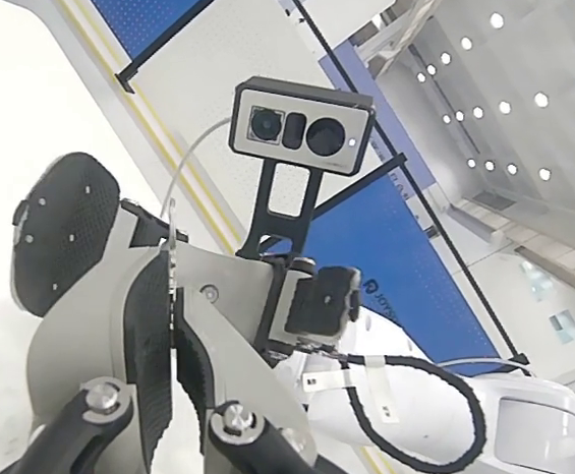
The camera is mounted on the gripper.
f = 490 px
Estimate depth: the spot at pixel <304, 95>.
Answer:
around 10 inches
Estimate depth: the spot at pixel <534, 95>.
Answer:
around 246 inches
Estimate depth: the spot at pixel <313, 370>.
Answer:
around 11 inches
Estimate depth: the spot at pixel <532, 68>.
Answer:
around 238 inches
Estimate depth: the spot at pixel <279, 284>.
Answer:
around 9 inches
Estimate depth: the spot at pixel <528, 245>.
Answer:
around 261 inches
